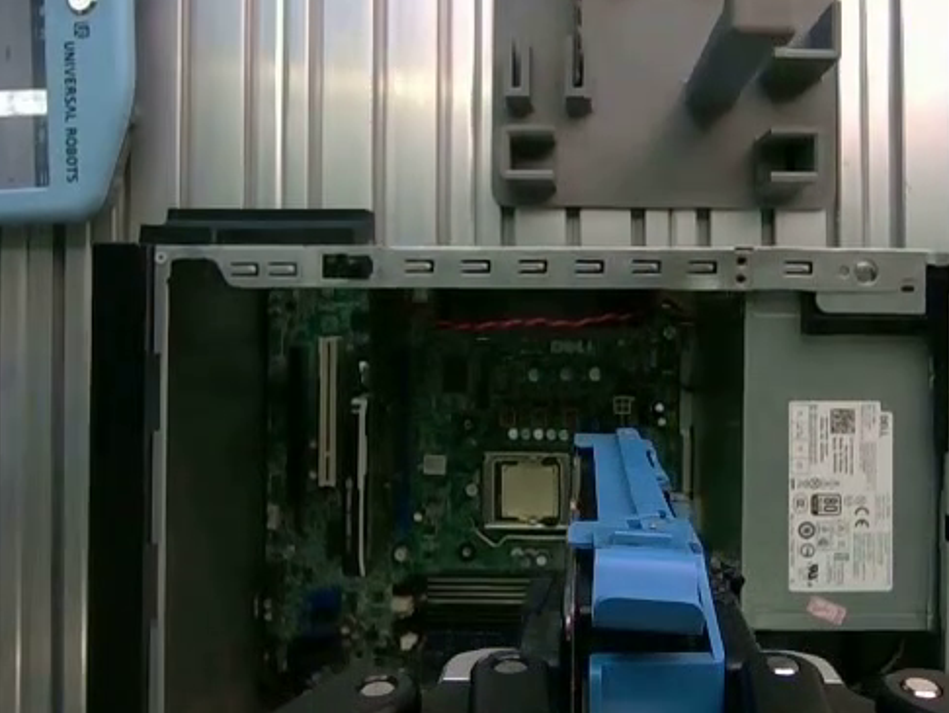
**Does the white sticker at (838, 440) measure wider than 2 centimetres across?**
Yes.

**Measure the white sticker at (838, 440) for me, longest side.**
I'd put the white sticker at (838, 440) at 7.6 centimetres.

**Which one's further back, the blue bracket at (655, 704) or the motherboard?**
The motherboard is more distant.

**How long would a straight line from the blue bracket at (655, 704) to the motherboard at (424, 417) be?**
It comes to 35.2 centimetres.

